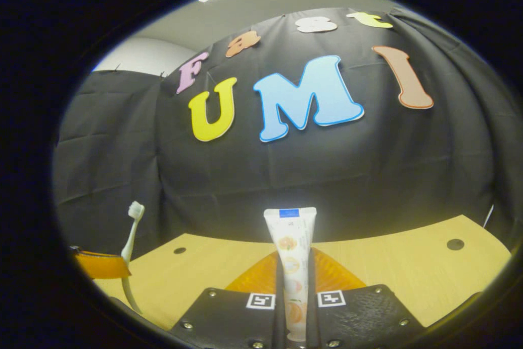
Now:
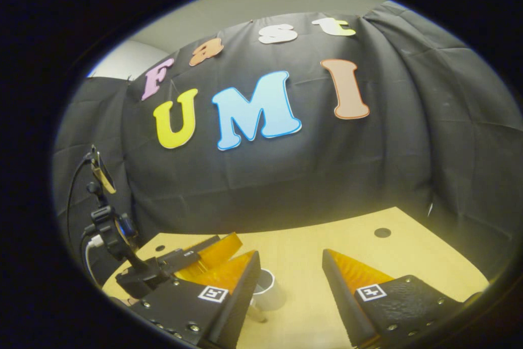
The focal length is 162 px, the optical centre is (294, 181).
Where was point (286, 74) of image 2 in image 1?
[337, 57]
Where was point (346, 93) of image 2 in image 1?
[407, 80]
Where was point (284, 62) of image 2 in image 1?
[331, 49]
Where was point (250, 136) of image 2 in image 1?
[301, 124]
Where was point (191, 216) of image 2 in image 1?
[223, 217]
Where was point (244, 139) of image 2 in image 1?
[292, 128]
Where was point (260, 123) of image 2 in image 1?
[312, 109]
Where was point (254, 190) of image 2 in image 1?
[304, 191]
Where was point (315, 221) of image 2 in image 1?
[374, 232]
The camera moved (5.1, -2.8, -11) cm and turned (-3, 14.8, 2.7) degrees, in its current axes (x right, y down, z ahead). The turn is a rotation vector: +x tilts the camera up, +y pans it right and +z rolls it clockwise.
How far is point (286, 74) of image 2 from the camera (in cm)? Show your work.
In image 1: (337, 57)
Lens distortion: too large to triangulate
Depth ≈ 46.8 cm
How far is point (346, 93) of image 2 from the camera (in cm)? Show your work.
In image 1: (407, 80)
Lens distortion: too large to triangulate
Depth ≈ 46.2 cm
